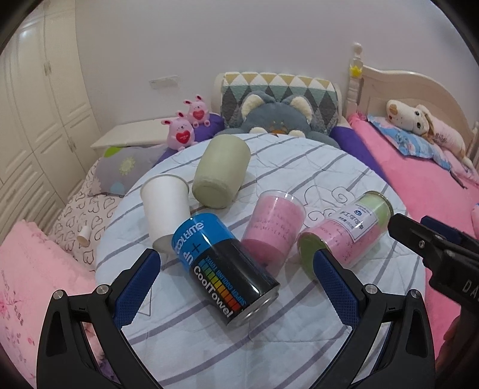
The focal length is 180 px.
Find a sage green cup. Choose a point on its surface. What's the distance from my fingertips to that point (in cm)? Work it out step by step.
Where the fingertips would meet: pixel (234, 244), depth ≈ 13.1 cm
Sage green cup: pixel (221, 168), depth ≈ 25.4 cm
Forward = object depth - fingertip depth = 25.4 - 13.1 = 12.3 cm
Right of the fingertips ≈ -1.8 cm
Down from the fingertips ≈ -7.4 cm
Straight-line distance = sqrt(forward^2 + right^2 + down^2) = sqrt(12.3^2 + (-1.8)^2 + (-7.4)^2) = 14.5 cm
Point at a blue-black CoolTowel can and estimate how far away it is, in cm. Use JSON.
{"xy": [233, 282], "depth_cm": 13.8}
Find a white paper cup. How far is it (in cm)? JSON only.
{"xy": [163, 195], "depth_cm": 21.5}
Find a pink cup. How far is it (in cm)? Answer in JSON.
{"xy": [278, 215], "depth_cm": 19.3}
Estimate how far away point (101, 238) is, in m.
0.239
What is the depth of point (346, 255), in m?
0.151
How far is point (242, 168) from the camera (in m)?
0.281
